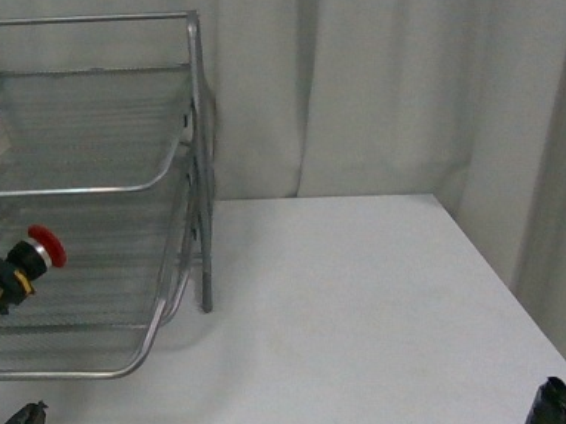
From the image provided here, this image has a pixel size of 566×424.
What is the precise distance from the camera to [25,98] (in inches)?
25.91

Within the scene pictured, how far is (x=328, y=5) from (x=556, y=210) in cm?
41.6

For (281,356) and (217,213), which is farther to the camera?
(217,213)

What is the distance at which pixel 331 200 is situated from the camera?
0.816 metres

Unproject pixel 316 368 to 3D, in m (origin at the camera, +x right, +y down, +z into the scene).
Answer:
(0.029, 0.136, 0.505)

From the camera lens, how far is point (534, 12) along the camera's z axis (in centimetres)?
67.6

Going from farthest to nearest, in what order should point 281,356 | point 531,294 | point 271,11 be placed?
point 531,294 > point 271,11 > point 281,356

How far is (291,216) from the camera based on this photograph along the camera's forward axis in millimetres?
774

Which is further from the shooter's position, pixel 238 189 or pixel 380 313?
pixel 238 189

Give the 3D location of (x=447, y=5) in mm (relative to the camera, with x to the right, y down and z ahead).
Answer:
(181, -230, 710)

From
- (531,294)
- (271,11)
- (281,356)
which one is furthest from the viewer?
(531,294)

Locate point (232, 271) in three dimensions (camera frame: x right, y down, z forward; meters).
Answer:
(-0.056, 0.066, 0.650)

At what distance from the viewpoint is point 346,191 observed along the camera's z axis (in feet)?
2.681

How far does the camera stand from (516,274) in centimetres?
82.6

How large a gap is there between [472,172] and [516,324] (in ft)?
0.886

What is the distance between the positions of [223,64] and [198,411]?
1.362ft

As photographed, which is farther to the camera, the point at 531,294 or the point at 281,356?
the point at 531,294

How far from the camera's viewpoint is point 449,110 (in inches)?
30.55

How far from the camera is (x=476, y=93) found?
2.498ft

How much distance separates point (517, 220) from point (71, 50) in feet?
1.895

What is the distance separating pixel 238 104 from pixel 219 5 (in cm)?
11.5

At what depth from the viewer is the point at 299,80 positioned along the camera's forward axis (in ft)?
2.434

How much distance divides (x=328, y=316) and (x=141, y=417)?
213mm
